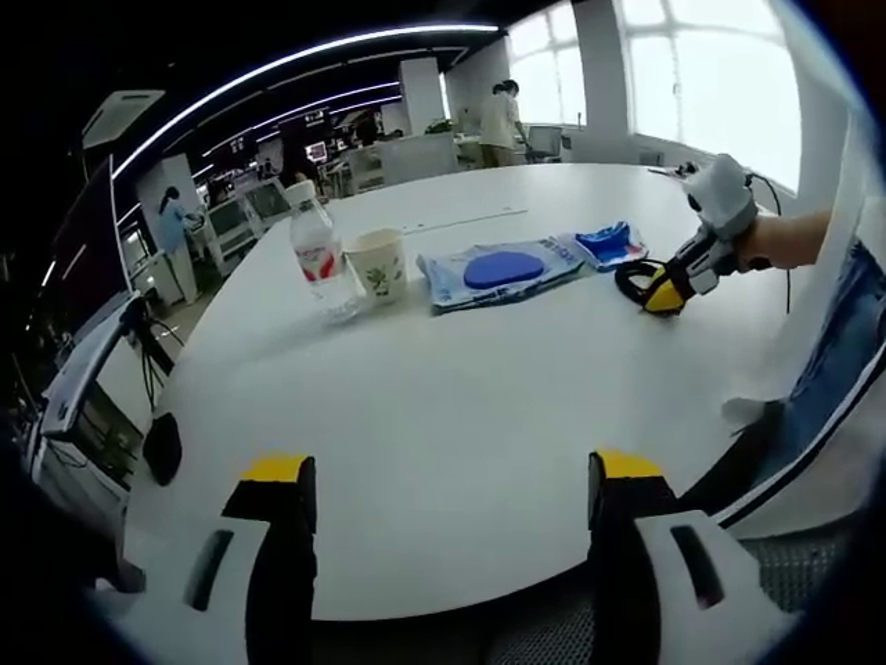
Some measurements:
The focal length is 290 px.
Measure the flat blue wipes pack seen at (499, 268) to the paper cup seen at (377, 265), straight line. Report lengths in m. 0.16 metres
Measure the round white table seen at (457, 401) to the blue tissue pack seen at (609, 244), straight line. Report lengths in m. 0.34 metres
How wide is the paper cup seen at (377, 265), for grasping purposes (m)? 0.06 metres
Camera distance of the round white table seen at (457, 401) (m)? 0.24 metres
